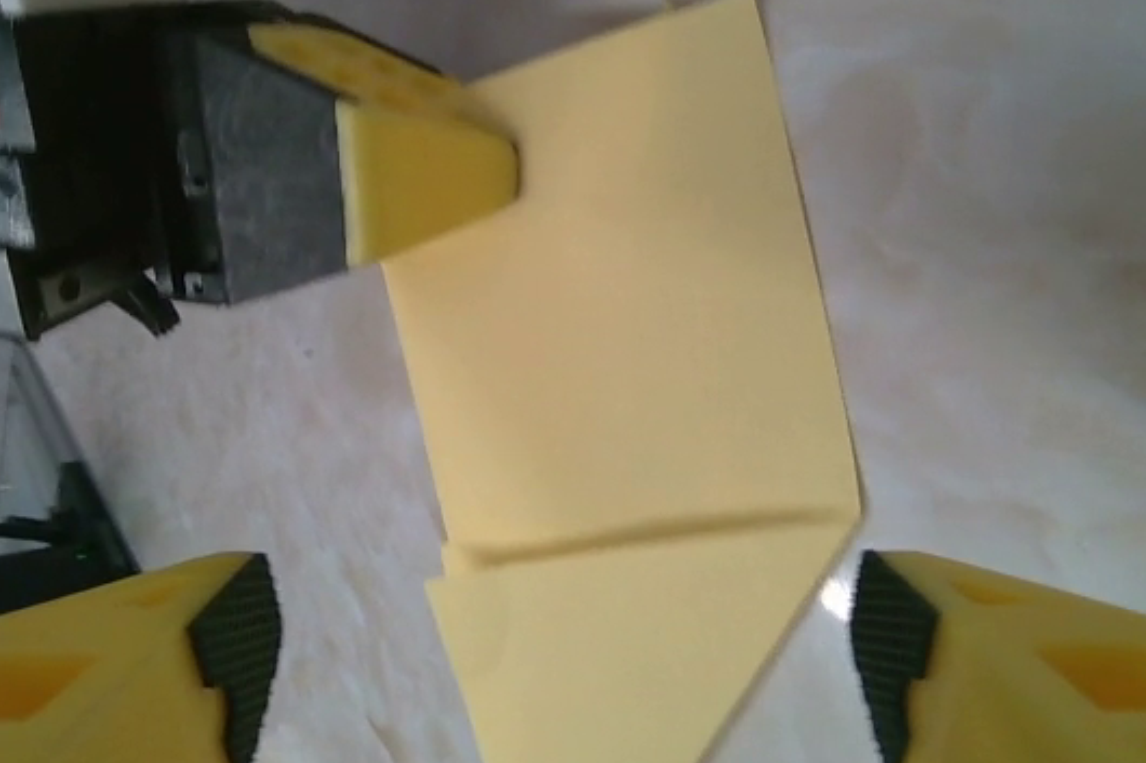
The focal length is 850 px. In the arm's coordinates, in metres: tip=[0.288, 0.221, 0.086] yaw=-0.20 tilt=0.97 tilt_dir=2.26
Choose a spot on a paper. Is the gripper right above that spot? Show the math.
Paper: pixel (617, 340)
Where the gripper would land: (900, 509)
Error right in the image: about -0.061 m
Error up in the image: about 0.030 m
Image right, in the arm's axes = (cos(yaw), sin(yaw)) = (cos(-0.20), sin(-0.20)) = (0.980, -0.199)
Image up, in the arm's axes = (-sin(yaw), cos(yaw)) = (0.199, 0.980)
Move = error right * image right + error up * image up = -0.061 * (0.980, -0.199) + 0.030 * (0.199, 0.980) = (-0.054, 0.042) m
Goal = tip + move = (0.288, 0.221) + (-0.054, 0.042) = (0.234, 0.263) m
Distance to move = sqrt((-0.054)^2 + 0.042^2) = 0.068 m
Lined up (within 0.02 m)? 0.068 >= 0.02, so no
